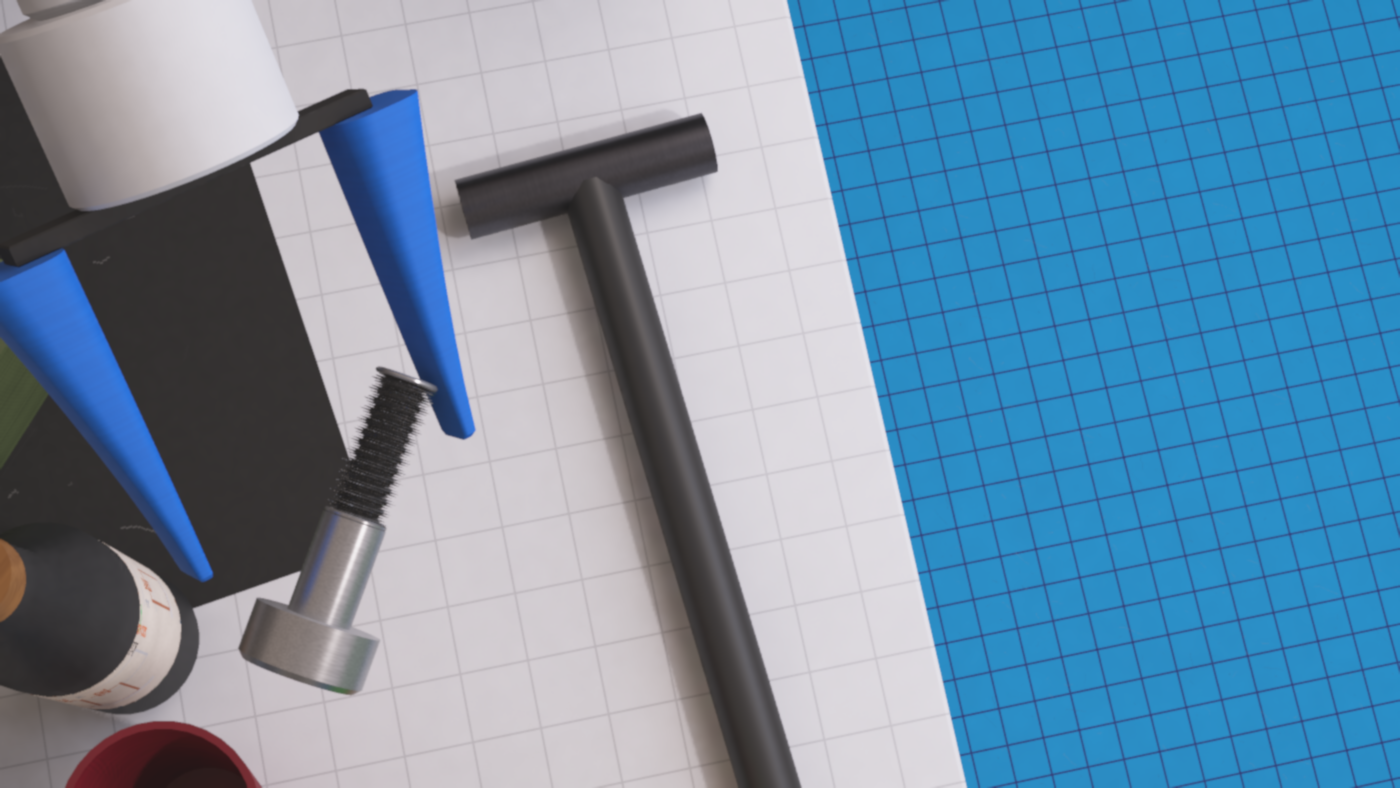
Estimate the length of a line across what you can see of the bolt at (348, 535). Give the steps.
True span ≈ 9.3 cm
Opposite edges: (295, 680), (407, 375)
Span in pixels = sqrt((407 - 295)^2 + (680 - 375)^2) = 325 px
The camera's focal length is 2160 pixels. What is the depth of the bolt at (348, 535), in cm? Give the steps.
Depth = focal length * true span / span in pixels = 2160 * 9.3 / 325 = 61.8 cm
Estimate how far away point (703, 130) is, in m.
0.920
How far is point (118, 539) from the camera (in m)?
0.901
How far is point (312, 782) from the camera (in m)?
0.884
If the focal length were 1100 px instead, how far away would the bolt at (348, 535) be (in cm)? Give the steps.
Depth = focal length * true span / span in pixels = 1100 * 9.3 / 325 = 31.5 cm
